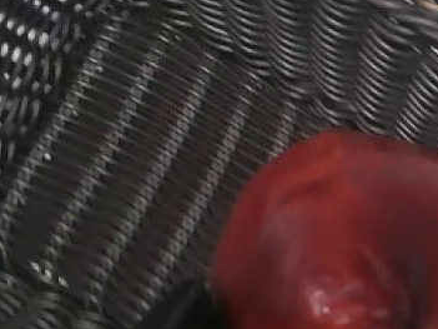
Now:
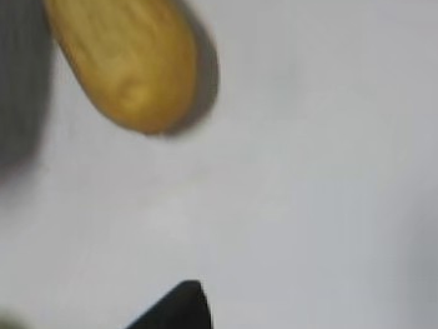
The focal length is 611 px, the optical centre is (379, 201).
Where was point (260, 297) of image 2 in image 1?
out of view
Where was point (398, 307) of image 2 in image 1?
out of view
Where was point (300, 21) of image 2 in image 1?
out of view
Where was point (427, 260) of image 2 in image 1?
out of view
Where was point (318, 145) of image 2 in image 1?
out of view
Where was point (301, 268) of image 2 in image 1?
out of view
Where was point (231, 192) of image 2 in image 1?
out of view
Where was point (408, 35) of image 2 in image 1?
out of view
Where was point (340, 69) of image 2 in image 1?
out of view
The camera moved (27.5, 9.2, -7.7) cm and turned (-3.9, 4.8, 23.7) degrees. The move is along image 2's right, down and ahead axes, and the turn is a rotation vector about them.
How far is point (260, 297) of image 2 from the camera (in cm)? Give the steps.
In image 1: out of view, so can't triangulate
Depth ≈ 36.2 cm
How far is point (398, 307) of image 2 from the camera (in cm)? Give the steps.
In image 1: out of view, so can't triangulate
Depth ≈ 36.7 cm
